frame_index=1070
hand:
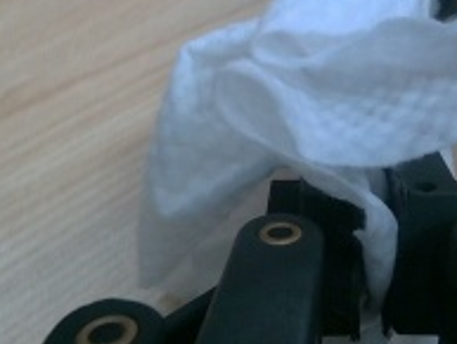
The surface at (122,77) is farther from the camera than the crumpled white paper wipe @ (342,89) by 7.2 cm.
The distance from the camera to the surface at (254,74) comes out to 8.4 cm.
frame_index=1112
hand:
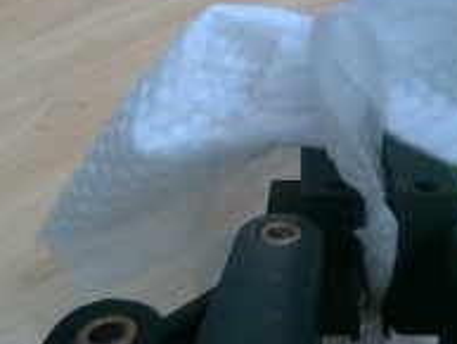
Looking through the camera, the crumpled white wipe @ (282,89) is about 8.8 cm away.
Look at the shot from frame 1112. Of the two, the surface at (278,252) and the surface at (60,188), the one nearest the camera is the surface at (278,252).
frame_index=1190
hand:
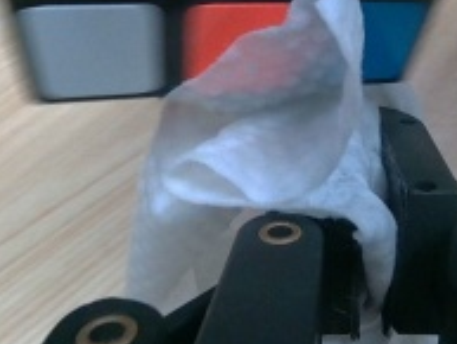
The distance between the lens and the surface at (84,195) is 17.0 cm.
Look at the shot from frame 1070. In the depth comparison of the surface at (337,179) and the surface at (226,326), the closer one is the surface at (226,326).
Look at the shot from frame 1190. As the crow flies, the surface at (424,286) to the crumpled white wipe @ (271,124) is 3.5 cm.
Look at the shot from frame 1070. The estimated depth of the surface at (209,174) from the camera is 9.5 cm.
